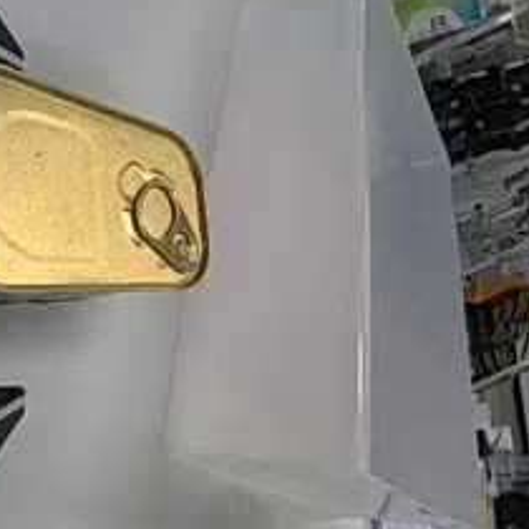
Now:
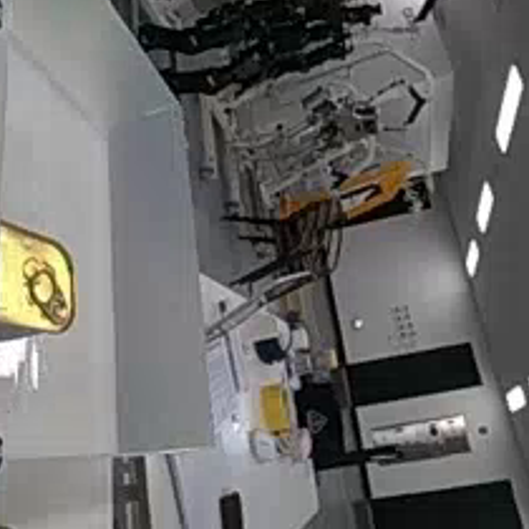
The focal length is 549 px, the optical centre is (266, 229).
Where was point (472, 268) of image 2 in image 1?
out of view
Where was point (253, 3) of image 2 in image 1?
[465, 81]
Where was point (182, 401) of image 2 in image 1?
[446, 473]
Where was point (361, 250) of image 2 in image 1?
out of view
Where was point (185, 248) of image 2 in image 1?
[452, 305]
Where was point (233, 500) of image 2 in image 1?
out of view
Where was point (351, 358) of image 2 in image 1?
out of view
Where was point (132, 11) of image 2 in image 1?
hidden
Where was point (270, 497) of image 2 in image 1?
out of view
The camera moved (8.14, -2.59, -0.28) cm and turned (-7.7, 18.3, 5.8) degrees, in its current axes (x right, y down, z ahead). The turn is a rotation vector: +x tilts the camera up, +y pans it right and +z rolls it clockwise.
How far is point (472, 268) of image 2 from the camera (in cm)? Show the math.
In image 1: out of view, so can't triangulate
Estimated depth ~ 655.1 cm
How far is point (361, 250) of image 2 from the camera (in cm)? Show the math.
In image 1: out of view, so can't triangulate
Estimated depth ~ 673.4 cm
